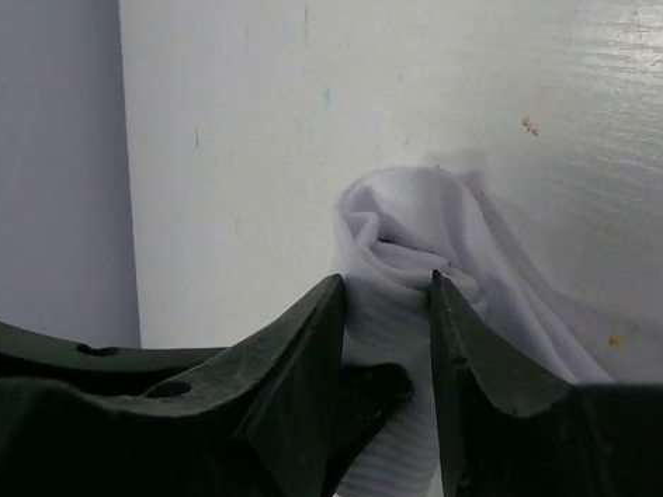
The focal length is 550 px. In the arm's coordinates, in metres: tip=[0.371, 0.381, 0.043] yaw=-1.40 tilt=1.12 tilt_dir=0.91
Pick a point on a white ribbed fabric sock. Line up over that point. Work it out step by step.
White ribbed fabric sock: at (409, 222)
Where the gripper would land: (386, 288)
Offset right in the image ~ -0.004 m
Offset up in the image ~ 0.016 m
Image right, in the arm's axes = (cos(yaw), sin(yaw)) = (cos(-1.40), sin(-1.40)) = (0.170, -0.985)
Image up, in the arm's axes = (-sin(yaw), cos(yaw)) = (0.985, 0.170)
Move = offset right * image right + offset up * image up = -0.004 * (0.170, -0.985) + 0.016 * (0.985, 0.170) = (0.015, 0.007) m
Target = tip + move = (0.371, 0.381) + (0.015, 0.007) = (0.386, 0.388) m
Distance to move = sqrt(0.015**2 + 0.007**2) = 0.017 m
Lined up to begin with (within 0.02 m)? 0.017 < 0.02, so yes
